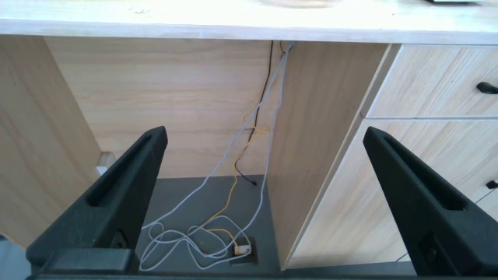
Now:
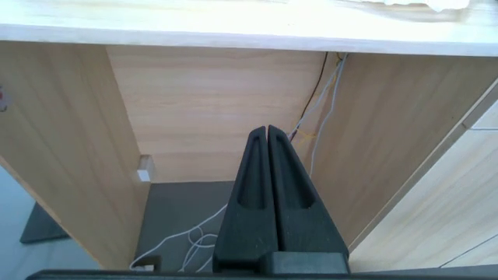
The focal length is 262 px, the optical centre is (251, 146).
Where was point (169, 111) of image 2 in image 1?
[122, 107]
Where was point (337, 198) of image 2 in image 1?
[288, 193]
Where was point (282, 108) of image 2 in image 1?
[237, 103]
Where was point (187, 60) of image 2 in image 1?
[132, 55]
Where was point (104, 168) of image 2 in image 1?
[45, 163]
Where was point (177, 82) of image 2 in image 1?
[126, 78]
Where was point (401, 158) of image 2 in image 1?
[325, 150]
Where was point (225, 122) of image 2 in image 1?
[181, 118]
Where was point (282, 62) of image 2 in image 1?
[229, 56]
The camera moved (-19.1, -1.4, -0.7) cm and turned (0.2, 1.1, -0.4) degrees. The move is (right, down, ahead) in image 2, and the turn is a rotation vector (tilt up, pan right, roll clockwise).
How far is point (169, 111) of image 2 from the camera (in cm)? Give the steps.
Same point in image 1: (122, 107)
Lens distortion: small
Without the rotation = (122, 107) rotated by (-0.2, -1.1, 0.4) degrees = (116, 107)
Disparity in x = 116 − 169 = -53 px
Pixels from centre = 116 − 251 = -135 px
Depth = (focal length × move right − pixels from centre × move ahead) ÷ disparity = (262 × (-19.1) − (-135) × (-0.7)) ÷ (-53) = (-5004.2 − 94.5) ÷ (-53) = -5098.7 ÷ (-53) = 96.2 cm
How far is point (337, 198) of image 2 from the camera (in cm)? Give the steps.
Same point in image 1: (288, 193)
Lens distortion: small
Without the rotation = (288, 193) rotated by (-0.2, -1.1, 0.4) degrees = (283, 194)
Disparity in x = 283 − 337 = -54 px
Pixels from centre = 283 − 251 = 32 px
Depth = (focal length × move right − pixels from centre × move ahead) ÷ disparity = (262 × (-19.1) − 32 × (-0.7)) ÷ (-54) = (-5004.2 − (-22.4)) ÷ (-54) = -4981.8 ÷ (-54) = 92.3 cm
